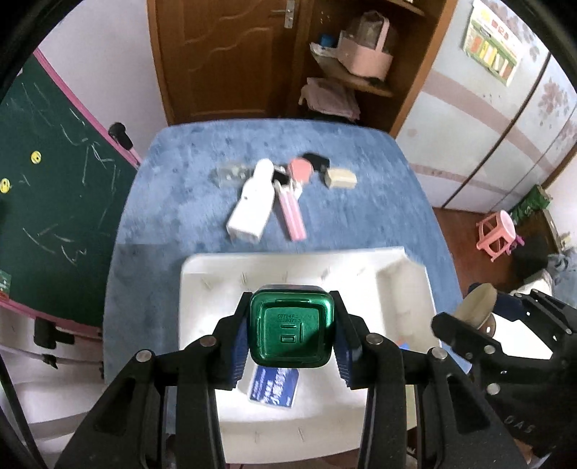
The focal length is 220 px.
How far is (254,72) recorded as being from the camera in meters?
1.026

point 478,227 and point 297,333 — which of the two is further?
point 478,227

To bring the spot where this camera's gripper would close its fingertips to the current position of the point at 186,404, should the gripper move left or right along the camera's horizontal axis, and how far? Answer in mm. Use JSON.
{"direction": "left", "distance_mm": 28}

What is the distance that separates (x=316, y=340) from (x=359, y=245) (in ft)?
0.975

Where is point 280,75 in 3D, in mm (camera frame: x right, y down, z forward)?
(-55, -995, 1057)

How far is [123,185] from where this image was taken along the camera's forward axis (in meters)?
0.480

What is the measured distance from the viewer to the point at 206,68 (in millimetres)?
947

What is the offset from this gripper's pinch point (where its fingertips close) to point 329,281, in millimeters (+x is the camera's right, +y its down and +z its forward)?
(60, 26, 197)

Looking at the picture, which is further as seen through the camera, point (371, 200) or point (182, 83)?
point (182, 83)

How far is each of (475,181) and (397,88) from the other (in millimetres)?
956

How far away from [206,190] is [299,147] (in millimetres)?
225

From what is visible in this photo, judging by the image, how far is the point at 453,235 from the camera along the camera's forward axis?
1.276m

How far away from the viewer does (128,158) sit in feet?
1.629

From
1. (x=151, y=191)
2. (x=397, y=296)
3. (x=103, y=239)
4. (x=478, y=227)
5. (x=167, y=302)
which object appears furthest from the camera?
(x=478, y=227)

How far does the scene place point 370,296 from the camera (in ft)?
1.067

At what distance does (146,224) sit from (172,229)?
56mm

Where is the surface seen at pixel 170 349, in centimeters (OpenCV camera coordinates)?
(-16.8, 15.3, 25.4)

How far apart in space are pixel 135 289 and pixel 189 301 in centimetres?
13.9

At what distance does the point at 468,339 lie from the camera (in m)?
0.079

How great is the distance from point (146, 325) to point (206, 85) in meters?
1.382

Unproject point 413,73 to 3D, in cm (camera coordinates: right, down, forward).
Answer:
(45.1, -61.2, 53.5)

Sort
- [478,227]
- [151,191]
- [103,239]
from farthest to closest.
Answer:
[478,227] > [103,239] > [151,191]

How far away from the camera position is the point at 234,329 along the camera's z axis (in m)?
0.083

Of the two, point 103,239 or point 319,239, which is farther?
point 103,239

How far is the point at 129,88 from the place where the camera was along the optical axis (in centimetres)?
67.6

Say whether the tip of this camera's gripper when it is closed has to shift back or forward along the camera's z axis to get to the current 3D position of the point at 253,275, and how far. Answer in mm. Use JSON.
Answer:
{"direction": "forward", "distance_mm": 162}

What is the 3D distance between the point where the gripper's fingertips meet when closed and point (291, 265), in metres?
0.145
